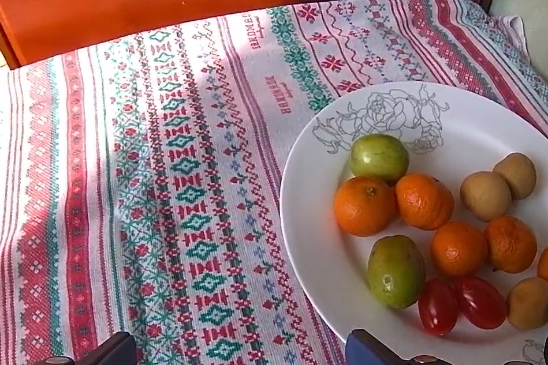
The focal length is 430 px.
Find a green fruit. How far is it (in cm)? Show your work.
Pixel: (396, 262)
Opposite edges: (396, 235), (396, 308)
Size in the image = 308 - 235 = 73 px
True size ≈ 3.4 cm
Distance = focal length * true size / size in the image = 430 * 3.4 / 73 = 20.0 cm
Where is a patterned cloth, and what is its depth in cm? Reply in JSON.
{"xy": [95, 192], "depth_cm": 24.4}
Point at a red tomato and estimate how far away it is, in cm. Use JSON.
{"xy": [480, 298], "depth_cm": 18.3}
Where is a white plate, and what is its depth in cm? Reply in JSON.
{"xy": [454, 132], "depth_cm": 25.4}
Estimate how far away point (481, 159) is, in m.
0.243
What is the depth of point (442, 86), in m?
0.261
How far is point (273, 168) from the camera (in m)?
0.251
